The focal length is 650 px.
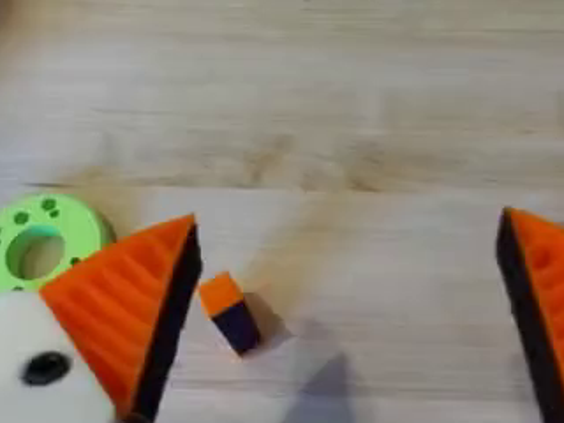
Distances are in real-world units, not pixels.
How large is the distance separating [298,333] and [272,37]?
242 mm

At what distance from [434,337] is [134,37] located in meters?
0.334

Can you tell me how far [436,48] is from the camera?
0.492m

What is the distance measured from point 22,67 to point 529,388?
1.455 feet

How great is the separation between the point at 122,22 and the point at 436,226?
1.012 ft

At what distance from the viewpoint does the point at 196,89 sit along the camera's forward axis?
49.9cm

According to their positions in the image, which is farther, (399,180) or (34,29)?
(34,29)

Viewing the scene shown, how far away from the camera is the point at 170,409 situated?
396 mm

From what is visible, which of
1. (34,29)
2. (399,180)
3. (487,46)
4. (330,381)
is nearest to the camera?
(330,381)

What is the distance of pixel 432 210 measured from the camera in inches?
16.98

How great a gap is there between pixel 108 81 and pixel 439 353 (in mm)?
322

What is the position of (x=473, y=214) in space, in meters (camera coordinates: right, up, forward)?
(0.129, -0.002, 0.427)

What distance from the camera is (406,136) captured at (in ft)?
1.509

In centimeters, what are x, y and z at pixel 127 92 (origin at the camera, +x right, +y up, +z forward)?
(-11.8, 9.2, 50.5)

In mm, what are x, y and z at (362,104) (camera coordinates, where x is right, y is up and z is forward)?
(60, 80, 476)

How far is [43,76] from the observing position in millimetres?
522

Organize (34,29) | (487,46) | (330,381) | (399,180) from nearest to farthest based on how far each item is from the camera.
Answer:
(330,381)
(399,180)
(487,46)
(34,29)

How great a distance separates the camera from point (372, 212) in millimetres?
437

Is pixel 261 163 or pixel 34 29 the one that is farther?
pixel 34 29

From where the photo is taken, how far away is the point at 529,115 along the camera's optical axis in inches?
17.93

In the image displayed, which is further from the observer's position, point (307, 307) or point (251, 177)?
point (251, 177)

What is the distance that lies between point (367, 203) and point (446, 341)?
0.350 ft

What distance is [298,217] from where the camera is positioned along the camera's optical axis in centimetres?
44.1
